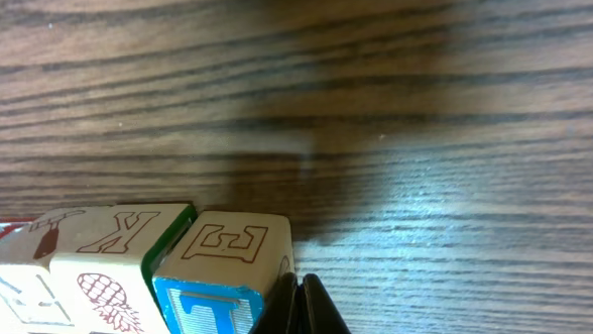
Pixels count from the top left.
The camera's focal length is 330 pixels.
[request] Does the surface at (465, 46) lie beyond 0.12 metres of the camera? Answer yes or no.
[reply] No
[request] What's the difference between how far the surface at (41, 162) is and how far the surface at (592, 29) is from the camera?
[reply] About 0.046 metres further away.
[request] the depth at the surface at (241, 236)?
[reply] About 0.095 metres from the camera.
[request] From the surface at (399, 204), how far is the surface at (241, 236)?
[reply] approx 0.047 metres
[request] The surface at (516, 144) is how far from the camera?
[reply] The camera is 0.080 metres from the surface at (516, 144).
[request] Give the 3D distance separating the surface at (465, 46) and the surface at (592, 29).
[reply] Roughly 0.024 metres in a straight line.
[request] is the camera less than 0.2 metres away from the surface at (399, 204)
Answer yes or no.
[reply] Yes
